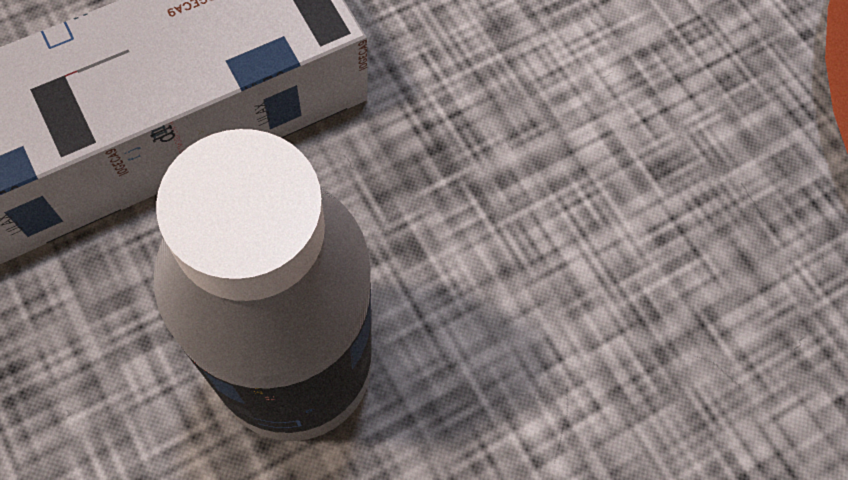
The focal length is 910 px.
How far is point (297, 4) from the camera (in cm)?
28.4
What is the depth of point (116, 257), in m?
0.29
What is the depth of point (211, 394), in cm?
27.8
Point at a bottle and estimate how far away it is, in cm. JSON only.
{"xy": [265, 283], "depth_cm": 16.7}
